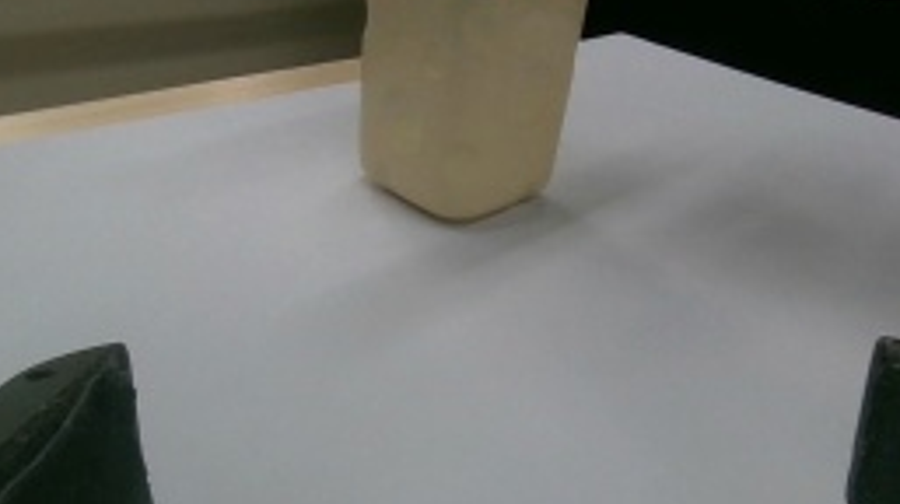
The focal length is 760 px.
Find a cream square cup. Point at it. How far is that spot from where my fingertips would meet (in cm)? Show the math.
Where the fingertips would meet: at (486, 372), depth ≈ 11.4 cm
Cream square cup: at (467, 47), depth ≈ 31.4 cm
Ahead = object depth - fingertip depth = 31.4 - 11.4 = 20.0 cm
Right of the fingertips ≈ 0.9 cm
Down from the fingertips ≈ -12.1 cm
Total distance = √(ahead² + right² + down²) = √(20.0² + 0.9² + (-12.1)²) = 23.4 cm
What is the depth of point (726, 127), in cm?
51.9
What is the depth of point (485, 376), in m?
0.273
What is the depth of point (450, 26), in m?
0.313
